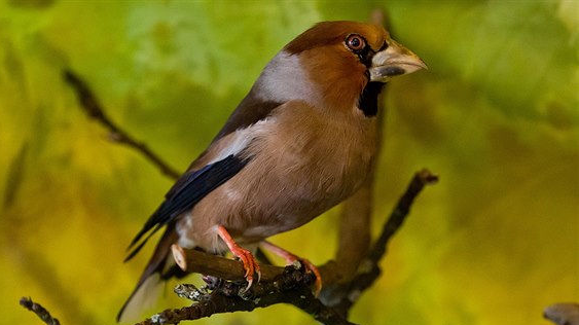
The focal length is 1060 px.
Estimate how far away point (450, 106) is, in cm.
50.5
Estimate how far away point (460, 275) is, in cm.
49.6
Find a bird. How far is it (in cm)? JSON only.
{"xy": [280, 153], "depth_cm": 40.4}
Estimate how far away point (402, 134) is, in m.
0.514
